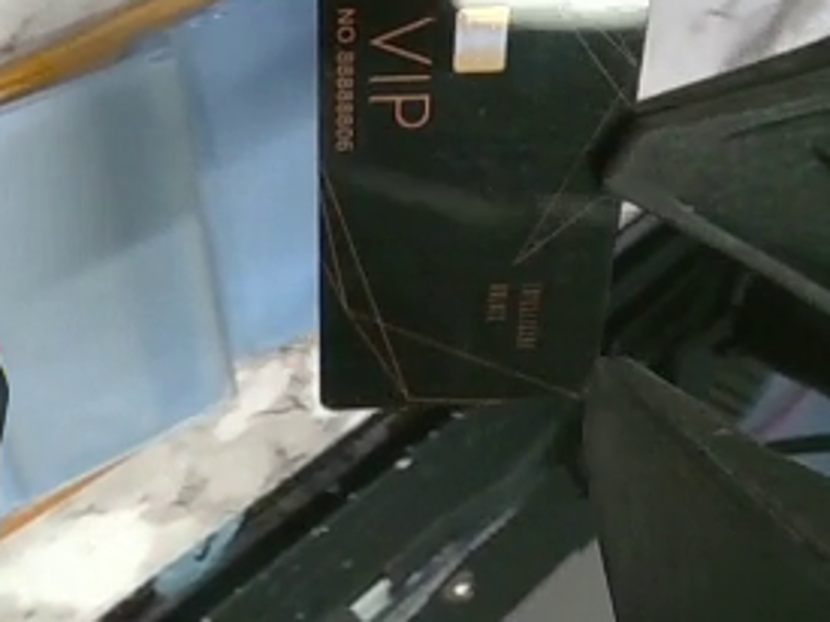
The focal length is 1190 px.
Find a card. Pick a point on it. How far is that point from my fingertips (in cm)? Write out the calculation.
Where the fingertips would meet: at (280, 387), depth ≈ 14.9 cm
Card: at (475, 95), depth ≈ 18.6 cm
Ahead = object depth - fingertip depth = 18.6 - 14.9 = 3.7 cm
Right of the fingertips ≈ 2.9 cm
Down from the fingertips ≈ -4.1 cm
Total distance = √(ahead² + right² + down²) = √(3.7² + 2.9² + (-4.1)²) = 6.2 cm
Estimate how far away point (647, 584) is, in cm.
11.8
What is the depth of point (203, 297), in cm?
27.1
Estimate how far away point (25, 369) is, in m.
0.247
